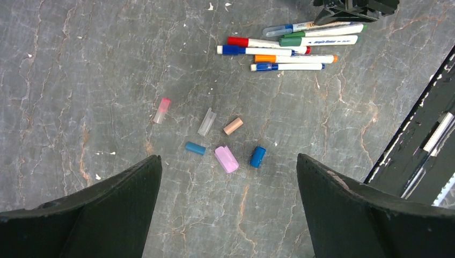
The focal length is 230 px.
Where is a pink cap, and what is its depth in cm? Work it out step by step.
Location: (223, 154)
Endpoints: (218, 147), (233, 170)
Apparent span = sqrt((233 - 218)^2 + (170 - 147)^2) = 27 px
Physical span: about 4.2 cm
Depth = focal length * physical span / apparent span = 230 * 4.2 / 27 = 35.8 cm
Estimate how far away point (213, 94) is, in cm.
35.5
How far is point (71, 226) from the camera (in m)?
0.065
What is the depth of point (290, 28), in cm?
33.3
